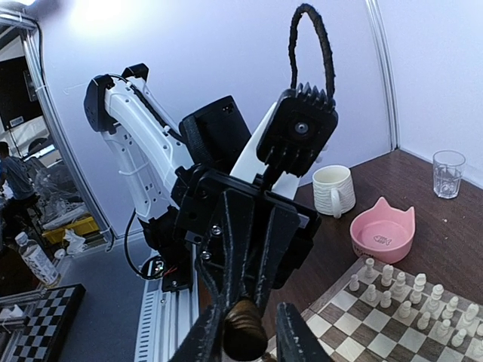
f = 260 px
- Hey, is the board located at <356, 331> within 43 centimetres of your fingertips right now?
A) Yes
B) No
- A
